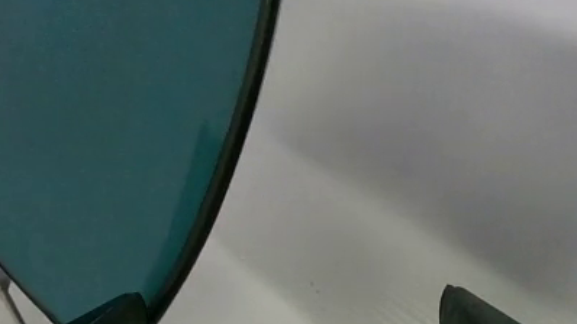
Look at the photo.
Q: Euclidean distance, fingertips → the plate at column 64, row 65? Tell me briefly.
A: The fingertips are 0.096 meters from the plate at column 64, row 65.
